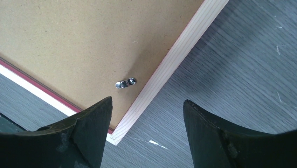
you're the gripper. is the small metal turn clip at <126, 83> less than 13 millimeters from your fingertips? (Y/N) N
